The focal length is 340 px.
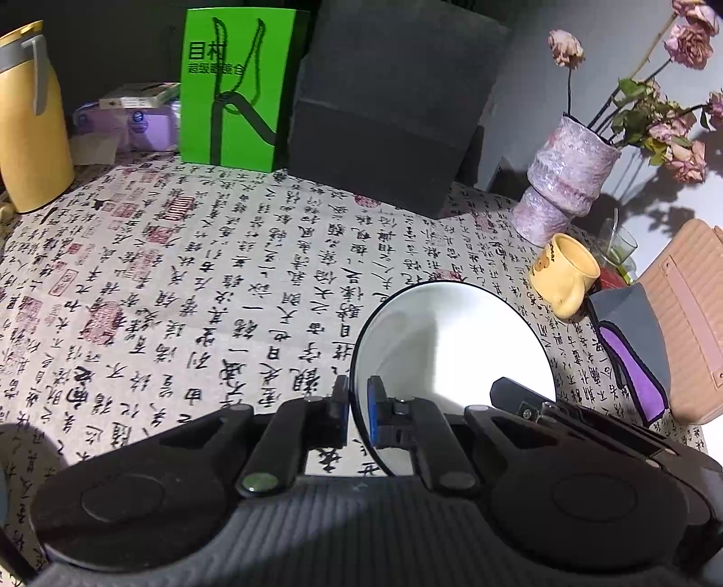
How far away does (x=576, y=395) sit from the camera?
0.36 metres

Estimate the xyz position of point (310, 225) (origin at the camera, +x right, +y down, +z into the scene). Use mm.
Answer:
(-68, -103, 450)

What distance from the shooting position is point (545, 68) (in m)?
1.07

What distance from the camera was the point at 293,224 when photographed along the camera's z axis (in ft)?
1.46

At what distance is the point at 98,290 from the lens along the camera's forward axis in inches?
11.90

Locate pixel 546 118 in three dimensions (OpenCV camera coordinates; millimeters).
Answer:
(766, -752, 1084)

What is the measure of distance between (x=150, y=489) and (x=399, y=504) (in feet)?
0.16

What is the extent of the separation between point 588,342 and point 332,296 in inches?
15.43

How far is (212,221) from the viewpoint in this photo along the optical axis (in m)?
0.42

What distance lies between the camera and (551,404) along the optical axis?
151 mm

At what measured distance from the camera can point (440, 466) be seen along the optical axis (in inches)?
2.53

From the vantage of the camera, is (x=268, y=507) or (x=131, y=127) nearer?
(x=268, y=507)

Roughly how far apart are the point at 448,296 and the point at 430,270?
10.49 inches

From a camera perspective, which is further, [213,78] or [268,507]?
[213,78]

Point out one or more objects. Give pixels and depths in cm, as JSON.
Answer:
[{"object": "white bowl", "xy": [452, 343], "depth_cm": 20.2}, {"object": "calligraphy-print tablecloth", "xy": [181, 280], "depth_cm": 34.2}]

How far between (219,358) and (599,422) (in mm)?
304

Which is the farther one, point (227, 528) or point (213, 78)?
point (213, 78)

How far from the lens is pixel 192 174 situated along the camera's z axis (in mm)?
482
